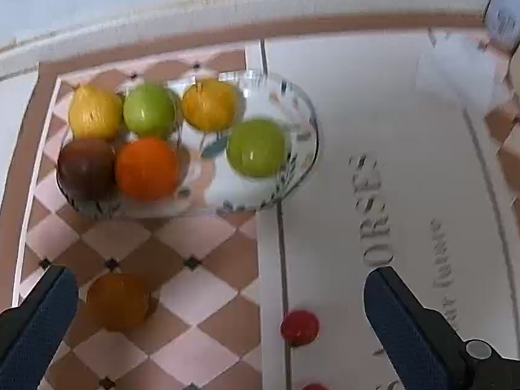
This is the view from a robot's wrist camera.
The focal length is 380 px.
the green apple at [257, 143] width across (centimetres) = 5.1
